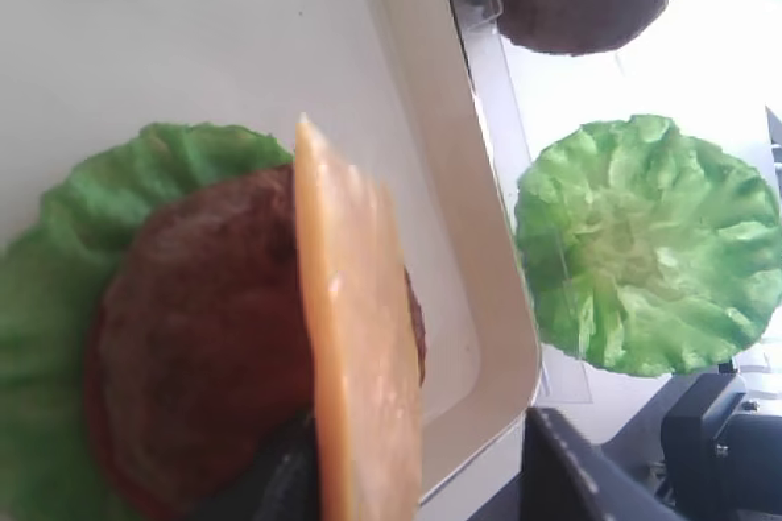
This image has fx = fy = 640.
Question: Right or left: which way to slide the gripper toward the patty @ 199,379?
Answer: left

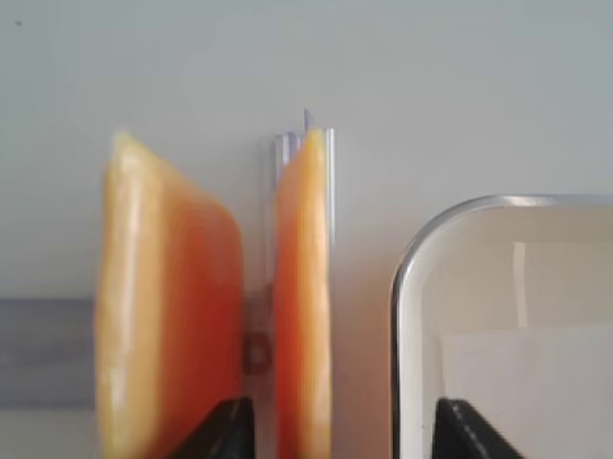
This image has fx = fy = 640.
Question: Right or left: which way to slide the gripper toward the tray @ 405,383?
Answer: right

